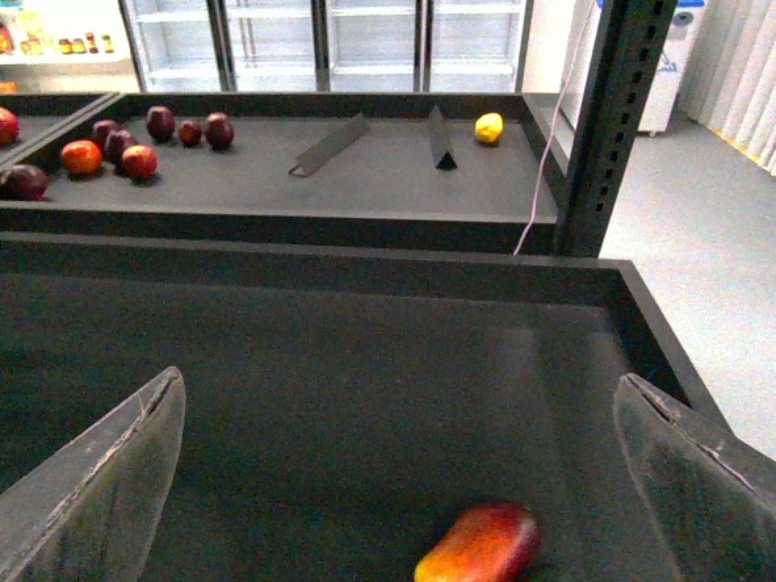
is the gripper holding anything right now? no, its jaws are open and don't seem to be holding anything.
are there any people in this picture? no, there's nobody in view.
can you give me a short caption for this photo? a gripper's view of a mostly empty dark display shelf in what looks like a shop, with a few scattered fruits.
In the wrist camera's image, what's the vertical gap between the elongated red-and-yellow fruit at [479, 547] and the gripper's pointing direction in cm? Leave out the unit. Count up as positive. -34.4
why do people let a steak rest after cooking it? resting helps the meat hold on to its juices so less runs out when you cut it.
